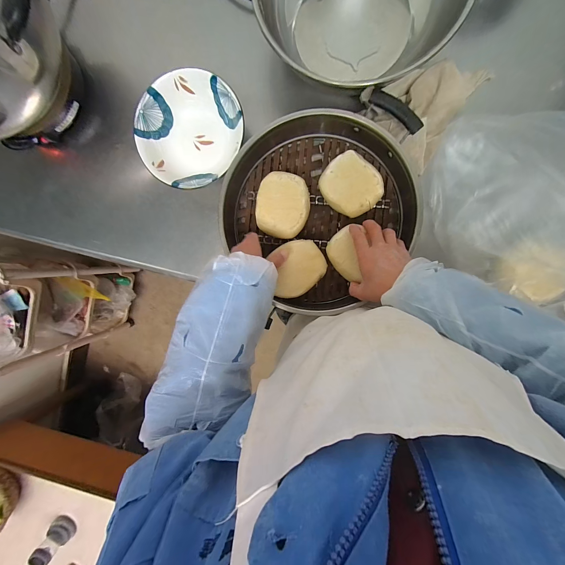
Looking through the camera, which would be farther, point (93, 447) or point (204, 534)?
point (93, 447)

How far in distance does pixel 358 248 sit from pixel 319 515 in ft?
1.13

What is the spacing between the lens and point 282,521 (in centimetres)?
13.5

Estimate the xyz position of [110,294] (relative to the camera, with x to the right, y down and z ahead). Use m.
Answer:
(-0.829, 0.057, 1.256)

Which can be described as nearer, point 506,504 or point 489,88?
point 506,504

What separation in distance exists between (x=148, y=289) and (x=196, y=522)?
1394 millimetres

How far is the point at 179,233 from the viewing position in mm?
559

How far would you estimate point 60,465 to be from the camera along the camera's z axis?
0.91 meters

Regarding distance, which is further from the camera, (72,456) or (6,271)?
(72,456)

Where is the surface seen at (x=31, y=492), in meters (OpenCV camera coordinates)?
(-0.778, 0.653, 0.810)

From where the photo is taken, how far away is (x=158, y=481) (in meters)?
0.23

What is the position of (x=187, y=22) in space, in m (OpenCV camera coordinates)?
(-0.183, -0.504, 0.505)

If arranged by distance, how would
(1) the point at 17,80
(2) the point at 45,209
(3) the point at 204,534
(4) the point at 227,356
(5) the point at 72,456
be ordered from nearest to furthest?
(3) the point at 204,534 < (4) the point at 227,356 < (1) the point at 17,80 < (2) the point at 45,209 < (5) the point at 72,456

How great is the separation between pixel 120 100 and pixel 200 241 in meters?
0.35

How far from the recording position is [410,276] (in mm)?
338

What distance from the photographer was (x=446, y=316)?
0.30 metres

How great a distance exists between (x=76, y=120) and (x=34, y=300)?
626 millimetres

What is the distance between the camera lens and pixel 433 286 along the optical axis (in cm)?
32.0

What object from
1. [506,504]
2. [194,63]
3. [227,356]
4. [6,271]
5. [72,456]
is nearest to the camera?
[506,504]

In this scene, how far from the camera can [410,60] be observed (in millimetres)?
458

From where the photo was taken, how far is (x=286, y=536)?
0.13m

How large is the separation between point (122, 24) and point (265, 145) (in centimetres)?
39.1

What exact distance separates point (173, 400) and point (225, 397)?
5.9 cm
